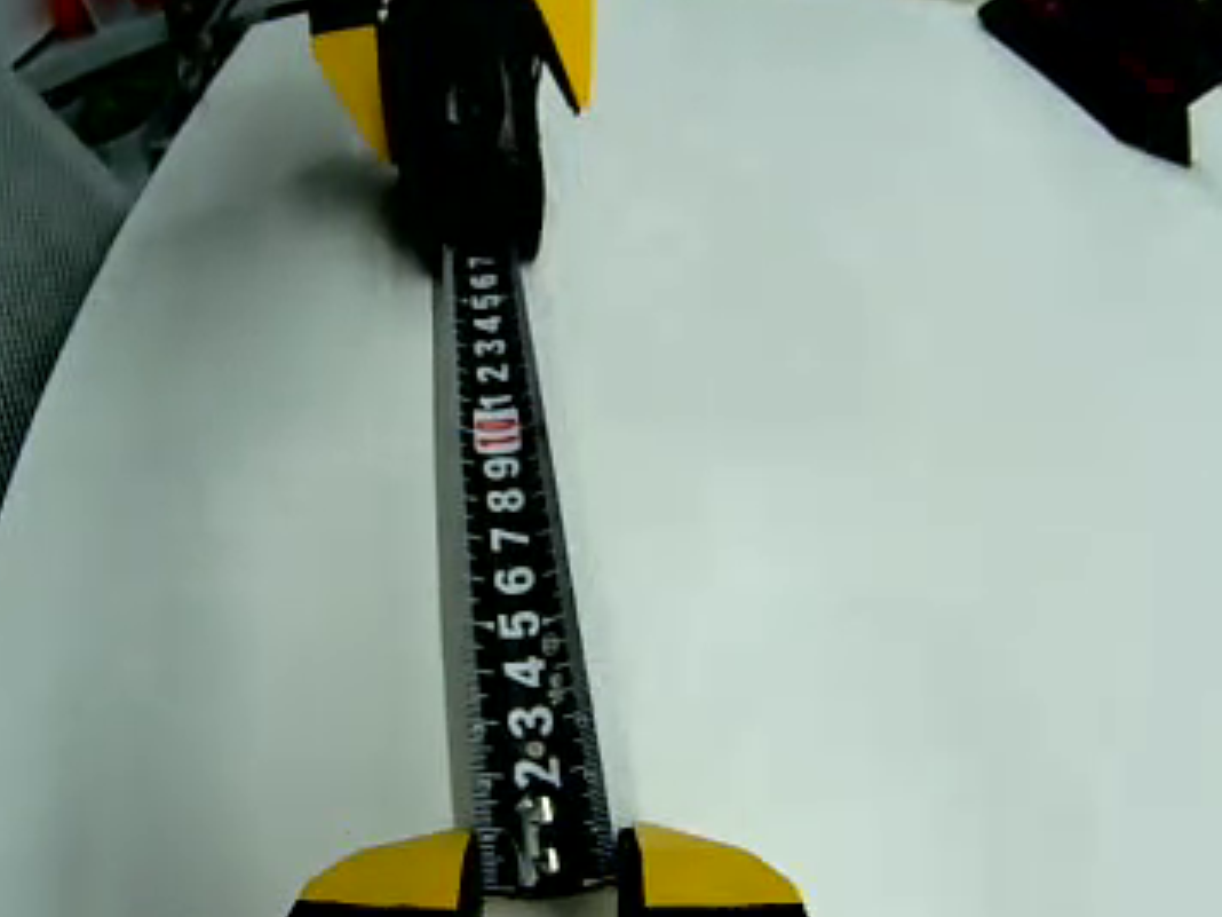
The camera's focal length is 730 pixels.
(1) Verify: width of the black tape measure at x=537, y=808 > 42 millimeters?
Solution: No.
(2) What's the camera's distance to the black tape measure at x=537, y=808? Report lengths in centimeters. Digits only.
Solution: 11.7
